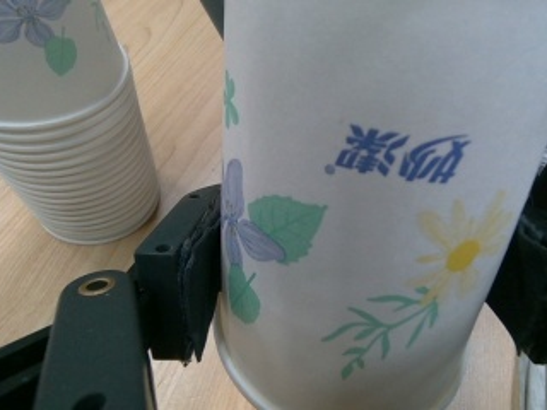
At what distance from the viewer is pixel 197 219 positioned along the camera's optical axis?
0.271ft

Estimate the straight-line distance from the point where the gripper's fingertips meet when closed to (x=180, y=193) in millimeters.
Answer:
163

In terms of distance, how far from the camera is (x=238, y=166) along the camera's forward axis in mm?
65

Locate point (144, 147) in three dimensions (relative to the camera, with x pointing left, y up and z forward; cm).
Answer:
(6.9, 3.1, 20.8)

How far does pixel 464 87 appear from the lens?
4.6cm

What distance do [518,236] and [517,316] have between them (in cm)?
1.8

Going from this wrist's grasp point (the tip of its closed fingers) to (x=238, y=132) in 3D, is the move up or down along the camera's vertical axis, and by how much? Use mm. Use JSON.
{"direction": "up", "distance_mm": 19}

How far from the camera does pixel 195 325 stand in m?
0.079

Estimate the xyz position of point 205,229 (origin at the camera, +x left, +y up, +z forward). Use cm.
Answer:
(1.4, -0.5, 8.2)

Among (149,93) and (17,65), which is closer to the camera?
(17,65)

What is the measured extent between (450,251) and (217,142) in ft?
0.783

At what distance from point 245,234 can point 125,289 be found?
24 mm

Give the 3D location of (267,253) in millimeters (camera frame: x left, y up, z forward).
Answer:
(1, -9, 66)

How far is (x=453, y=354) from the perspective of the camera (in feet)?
0.244

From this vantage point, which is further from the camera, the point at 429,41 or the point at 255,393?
the point at 255,393

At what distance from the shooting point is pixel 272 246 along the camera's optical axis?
65 mm

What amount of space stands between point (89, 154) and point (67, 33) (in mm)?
54

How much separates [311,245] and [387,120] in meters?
0.023

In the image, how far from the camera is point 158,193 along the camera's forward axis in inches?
9.53

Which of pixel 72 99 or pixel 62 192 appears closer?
pixel 72 99

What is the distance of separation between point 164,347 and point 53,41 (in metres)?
0.116

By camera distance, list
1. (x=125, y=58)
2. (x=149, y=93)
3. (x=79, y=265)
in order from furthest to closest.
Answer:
(x=149, y=93) > (x=79, y=265) > (x=125, y=58)

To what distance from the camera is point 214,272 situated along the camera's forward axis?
87mm

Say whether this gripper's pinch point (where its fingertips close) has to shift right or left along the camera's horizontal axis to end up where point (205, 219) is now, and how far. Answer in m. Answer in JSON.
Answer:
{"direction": "left", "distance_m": 0.035}

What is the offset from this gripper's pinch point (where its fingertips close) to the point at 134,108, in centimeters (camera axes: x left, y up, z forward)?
(8.8, 5.3, 7.4)

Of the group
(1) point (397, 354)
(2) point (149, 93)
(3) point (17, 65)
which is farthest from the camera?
(2) point (149, 93)

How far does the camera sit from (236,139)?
6.4cm
